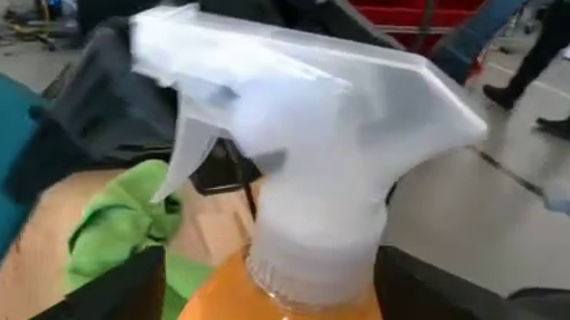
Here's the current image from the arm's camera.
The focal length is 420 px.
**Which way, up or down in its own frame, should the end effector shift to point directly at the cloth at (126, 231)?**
down

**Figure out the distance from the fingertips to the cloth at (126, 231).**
264 mm

